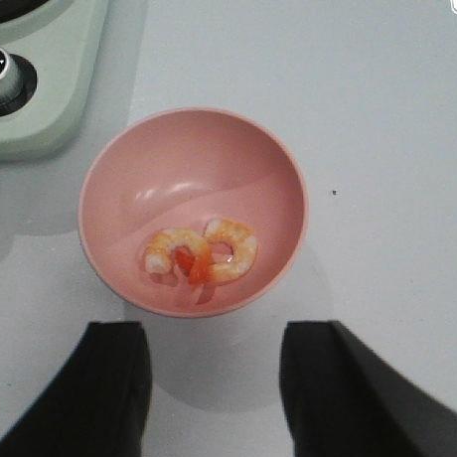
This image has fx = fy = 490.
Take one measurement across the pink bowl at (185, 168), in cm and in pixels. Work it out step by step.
Actual size ≈ 13.3 cm
Edge pixels: (78, 212), (307, 212)
Size in pixels = 307 - 78 = 229 px
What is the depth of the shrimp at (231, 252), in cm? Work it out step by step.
Actual size ≈ 4.0 cm
Edge pixels: (228, 220), (235, 278)
Size in pixels = √((235 - 228)² + (278 - 220)²) = 58 px
Distance = focal length × actual size / size in pixels = 490 × 4.0 / 58 = 33.8 cm
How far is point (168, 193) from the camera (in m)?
0.339
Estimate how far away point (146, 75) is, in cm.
39.9
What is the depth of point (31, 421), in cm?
7.7
